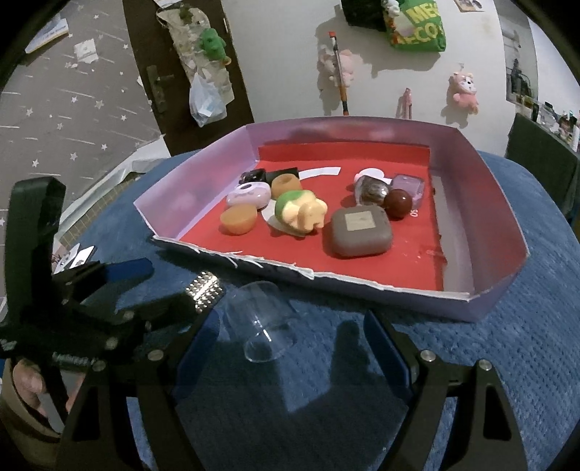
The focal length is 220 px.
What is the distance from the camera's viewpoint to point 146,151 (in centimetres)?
68.4

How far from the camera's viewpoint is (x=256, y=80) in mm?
1172

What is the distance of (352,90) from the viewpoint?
1038 millimetres

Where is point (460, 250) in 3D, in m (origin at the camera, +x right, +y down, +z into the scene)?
(0.144, -0.001, 0.148)

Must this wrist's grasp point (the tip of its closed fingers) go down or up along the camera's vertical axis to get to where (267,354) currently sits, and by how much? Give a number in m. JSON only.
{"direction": "down", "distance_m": 0.029}

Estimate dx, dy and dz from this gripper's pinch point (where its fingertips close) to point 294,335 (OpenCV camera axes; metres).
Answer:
(0.002, 0.018, 0.007)

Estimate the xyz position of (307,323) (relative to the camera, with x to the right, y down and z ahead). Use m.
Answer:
(0.011, 0.047, 0.141)

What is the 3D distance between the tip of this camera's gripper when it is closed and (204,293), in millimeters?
58

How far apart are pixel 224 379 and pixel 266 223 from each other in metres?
0.152

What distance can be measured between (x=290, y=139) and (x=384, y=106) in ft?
3.831

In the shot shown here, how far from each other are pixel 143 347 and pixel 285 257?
15.0 centimetres

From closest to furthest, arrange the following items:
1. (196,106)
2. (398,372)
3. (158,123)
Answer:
(398,372) < (158,123) < (196,106)

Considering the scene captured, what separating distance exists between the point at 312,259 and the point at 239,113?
145.6 centimetres

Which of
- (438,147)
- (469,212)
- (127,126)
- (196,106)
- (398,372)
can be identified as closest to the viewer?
(398,372)

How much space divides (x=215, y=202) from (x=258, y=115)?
144.3 centimetres

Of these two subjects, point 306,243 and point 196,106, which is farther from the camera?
point 196,106

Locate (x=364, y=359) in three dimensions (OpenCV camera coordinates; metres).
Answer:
(0.044, 0.064, 0.115)

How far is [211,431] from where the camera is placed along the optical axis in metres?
0.097

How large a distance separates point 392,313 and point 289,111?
60.29 inches

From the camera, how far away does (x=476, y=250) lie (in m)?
0.129

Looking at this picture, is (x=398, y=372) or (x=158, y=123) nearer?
(x=398, y=372)

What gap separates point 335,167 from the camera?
0.280 m

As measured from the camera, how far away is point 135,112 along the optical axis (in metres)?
0.580

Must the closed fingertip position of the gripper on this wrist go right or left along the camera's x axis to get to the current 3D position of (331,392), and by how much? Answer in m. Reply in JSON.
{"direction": "right", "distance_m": 0.022}

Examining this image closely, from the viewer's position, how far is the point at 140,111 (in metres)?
0.601

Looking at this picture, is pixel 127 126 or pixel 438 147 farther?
pixel 127 126

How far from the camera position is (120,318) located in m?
0.091
